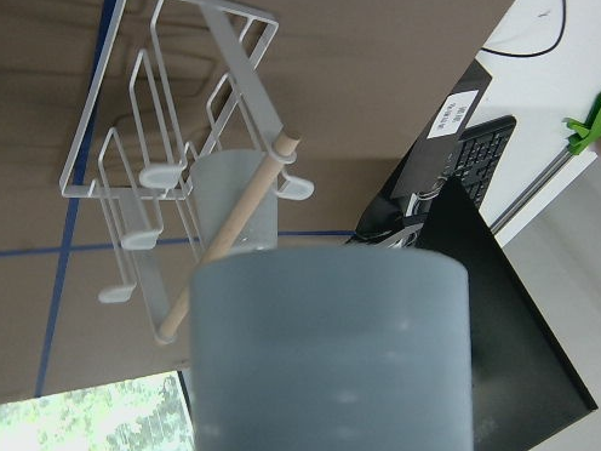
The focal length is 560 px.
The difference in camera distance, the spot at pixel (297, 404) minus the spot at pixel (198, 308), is -0.8 in.
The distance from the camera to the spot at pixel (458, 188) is 29.1 in.
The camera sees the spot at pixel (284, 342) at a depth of 4.6 in.
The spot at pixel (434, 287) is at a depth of 5.0 in.
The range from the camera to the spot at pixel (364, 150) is 26.9 in.
